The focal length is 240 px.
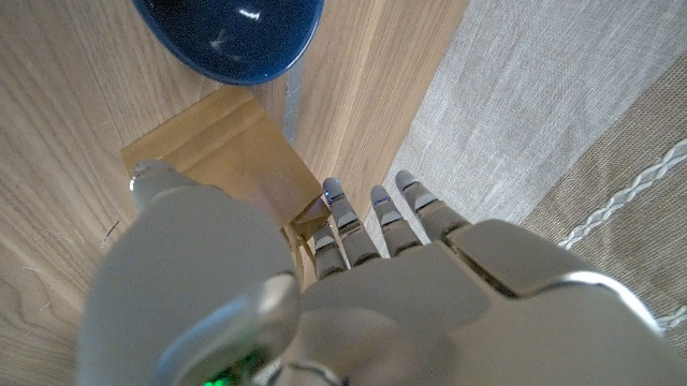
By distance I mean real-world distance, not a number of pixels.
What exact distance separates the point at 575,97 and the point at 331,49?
0.932ft

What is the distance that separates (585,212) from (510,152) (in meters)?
0.108

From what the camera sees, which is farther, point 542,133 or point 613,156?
point 542,133

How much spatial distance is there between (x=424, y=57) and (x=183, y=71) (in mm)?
319

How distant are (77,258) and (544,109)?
0.552 meters

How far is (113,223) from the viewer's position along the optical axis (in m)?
0.243

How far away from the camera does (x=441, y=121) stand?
1.359 ft

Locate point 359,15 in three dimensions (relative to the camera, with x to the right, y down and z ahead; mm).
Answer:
(22, -180, 254)

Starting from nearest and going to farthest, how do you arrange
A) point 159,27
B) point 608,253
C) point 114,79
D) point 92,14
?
1. point 159,27
2. point 92,14
3. point 114,79
4. point 608,253

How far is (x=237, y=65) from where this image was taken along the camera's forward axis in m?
0.132

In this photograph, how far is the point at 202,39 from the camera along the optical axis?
0.154 m

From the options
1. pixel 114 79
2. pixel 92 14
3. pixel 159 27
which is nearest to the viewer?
pixel 159 27

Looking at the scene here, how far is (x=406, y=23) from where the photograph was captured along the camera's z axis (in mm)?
297

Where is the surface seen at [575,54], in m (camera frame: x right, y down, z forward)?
(0.265, -0.149, 0.267)

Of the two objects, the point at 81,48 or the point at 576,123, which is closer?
the point at 81,48

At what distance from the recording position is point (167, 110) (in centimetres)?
20.7

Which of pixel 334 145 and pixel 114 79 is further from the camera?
pixel 334 145

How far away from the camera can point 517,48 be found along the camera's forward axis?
12.07 inches

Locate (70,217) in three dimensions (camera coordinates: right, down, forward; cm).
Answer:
(-24.2, 1.5, 21.5)

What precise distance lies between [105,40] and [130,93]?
0.113 ft

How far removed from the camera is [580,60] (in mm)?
266

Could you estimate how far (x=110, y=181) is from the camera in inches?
8.51

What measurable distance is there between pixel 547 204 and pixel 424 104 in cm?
23.4
